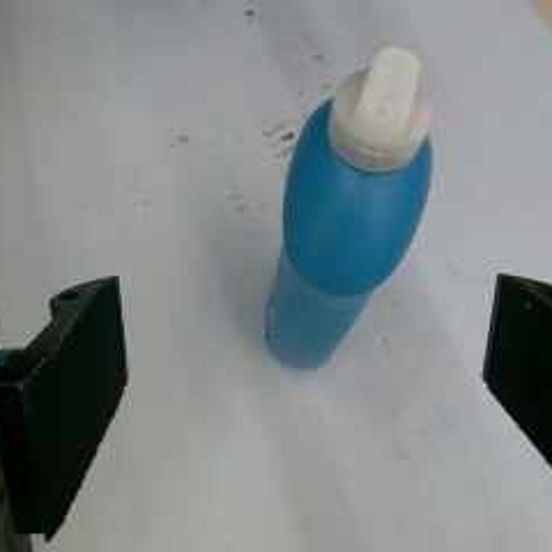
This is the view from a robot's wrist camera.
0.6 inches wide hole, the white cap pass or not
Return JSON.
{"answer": false}
